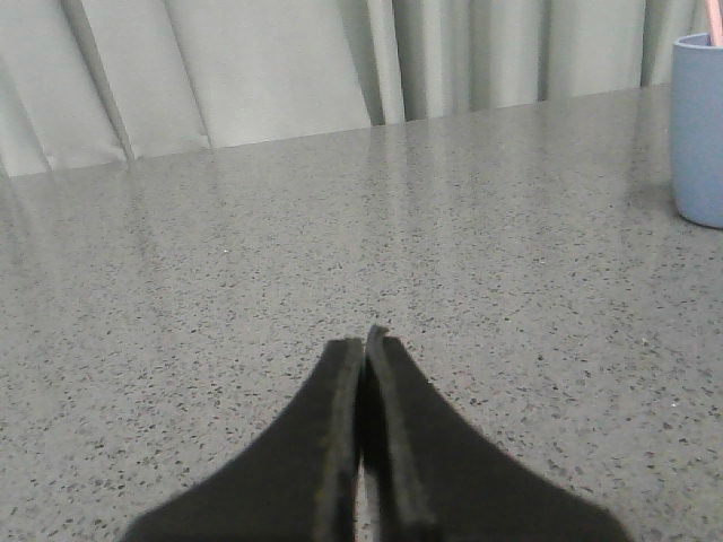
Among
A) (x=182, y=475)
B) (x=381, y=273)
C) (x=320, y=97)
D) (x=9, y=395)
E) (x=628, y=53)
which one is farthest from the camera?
(x=628, y=53)

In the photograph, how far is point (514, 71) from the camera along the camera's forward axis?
68.0 cm

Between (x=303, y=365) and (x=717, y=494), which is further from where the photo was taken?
(x=303, y=365)

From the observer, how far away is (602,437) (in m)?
0.198

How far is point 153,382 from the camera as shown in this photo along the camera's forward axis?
256mm

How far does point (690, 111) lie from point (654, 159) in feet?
0.499

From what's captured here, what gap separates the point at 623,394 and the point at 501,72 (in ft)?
1.796

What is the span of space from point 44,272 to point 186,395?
20.4cm

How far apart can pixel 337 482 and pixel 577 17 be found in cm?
73.9

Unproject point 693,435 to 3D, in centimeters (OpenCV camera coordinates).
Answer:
(11.5, 6.6, 19.4)

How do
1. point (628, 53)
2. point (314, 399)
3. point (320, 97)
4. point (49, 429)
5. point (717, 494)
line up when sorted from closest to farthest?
point (314, 399) < point (717, 494) < point (49, 429) < point (320, 97) < point (628, 53)

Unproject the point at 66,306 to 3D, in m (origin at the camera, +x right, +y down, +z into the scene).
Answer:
(-0.177, 0.036, 0.334)

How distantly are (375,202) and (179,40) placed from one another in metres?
0.330

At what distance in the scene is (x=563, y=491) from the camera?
6.4 cm

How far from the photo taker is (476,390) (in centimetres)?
22.7

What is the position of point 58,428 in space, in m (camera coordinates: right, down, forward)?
(-0.127, 0.076, 0.234)

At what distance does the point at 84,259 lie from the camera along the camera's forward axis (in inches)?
15.61

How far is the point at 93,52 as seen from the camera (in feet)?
1.915

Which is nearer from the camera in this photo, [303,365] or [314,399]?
[314,399]

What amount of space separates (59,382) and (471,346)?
19.4 cm

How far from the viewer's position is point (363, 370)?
109mm

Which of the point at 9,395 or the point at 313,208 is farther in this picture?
the point at 313,208

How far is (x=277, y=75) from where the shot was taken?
630 millimetres
